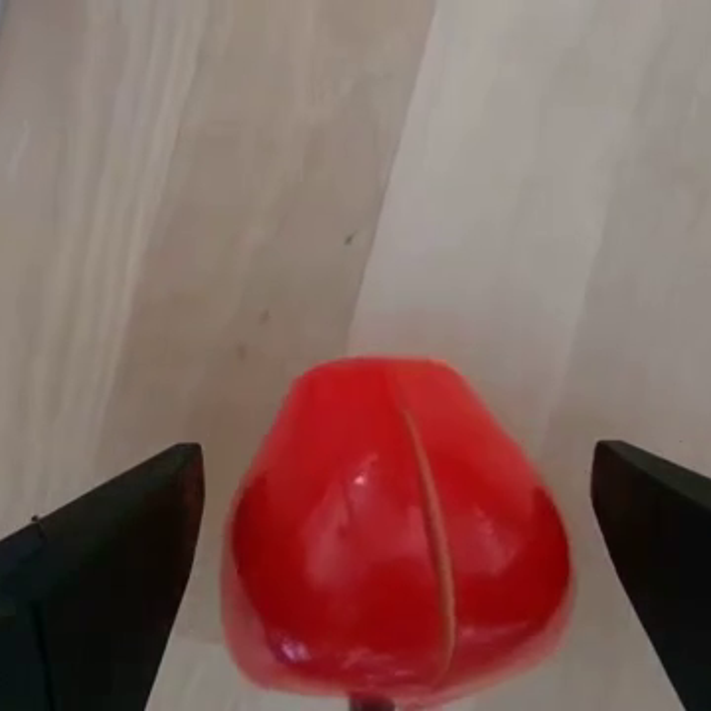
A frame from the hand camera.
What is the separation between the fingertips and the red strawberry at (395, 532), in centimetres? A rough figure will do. Approx. 3 cm.
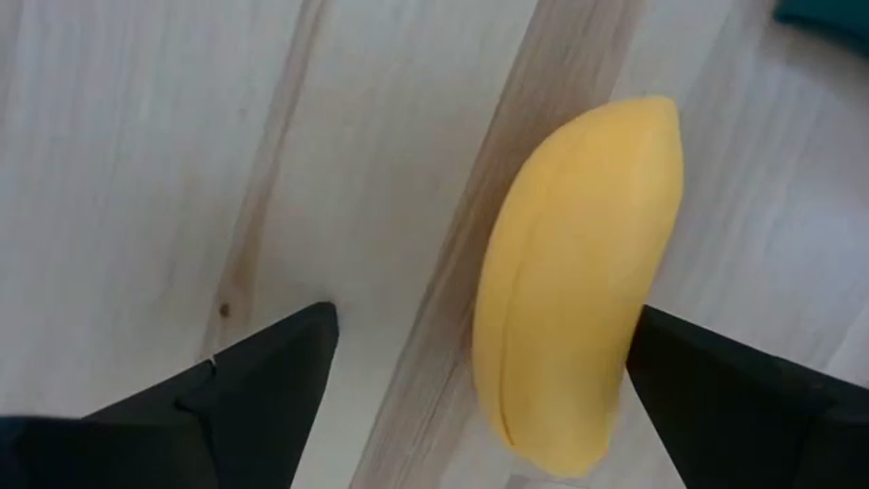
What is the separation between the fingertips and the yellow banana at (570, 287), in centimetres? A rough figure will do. Approx. 3 cm.
